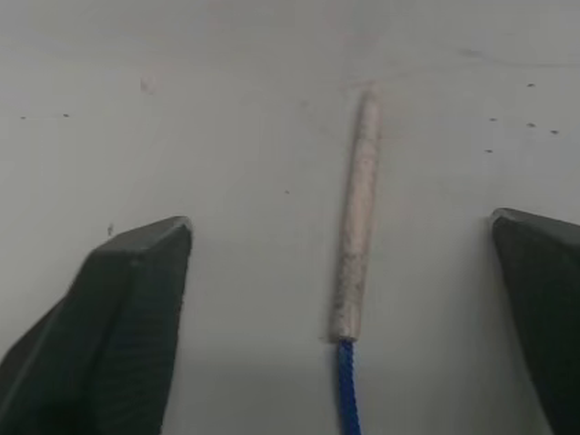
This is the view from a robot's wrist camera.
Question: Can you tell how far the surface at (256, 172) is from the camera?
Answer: 11.0 cm

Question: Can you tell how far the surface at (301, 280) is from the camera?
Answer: 10.1 cm

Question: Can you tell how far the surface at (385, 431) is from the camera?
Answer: 9.0 cm

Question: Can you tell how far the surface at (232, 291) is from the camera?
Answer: 10.1 cm

